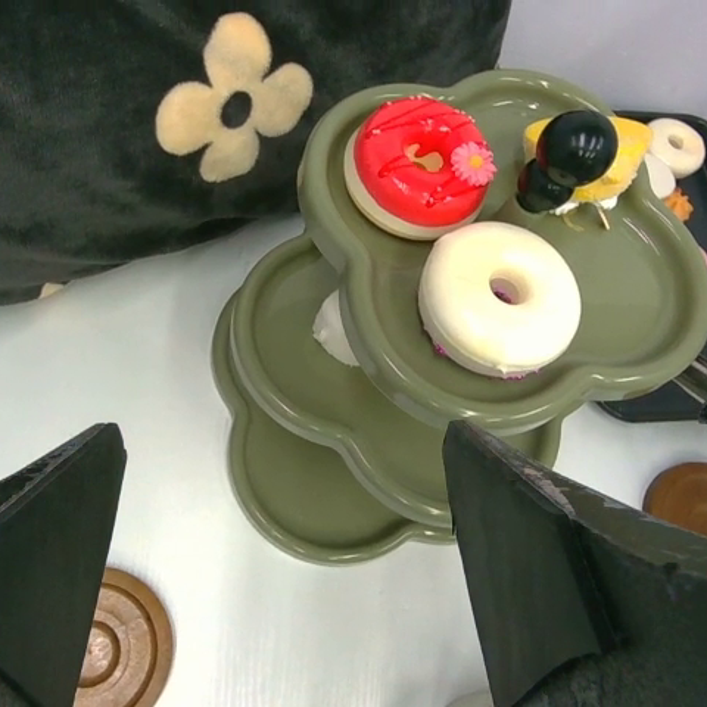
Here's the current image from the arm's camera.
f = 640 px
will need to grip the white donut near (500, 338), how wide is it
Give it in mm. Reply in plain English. Approximately 67 mm.
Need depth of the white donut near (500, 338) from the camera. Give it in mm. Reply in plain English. Estimated at 252 mm.
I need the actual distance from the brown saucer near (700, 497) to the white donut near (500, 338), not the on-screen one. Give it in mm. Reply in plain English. Roughly 393 mm in a straight line.
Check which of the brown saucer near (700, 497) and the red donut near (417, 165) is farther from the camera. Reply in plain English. The brown saucer is more distant.
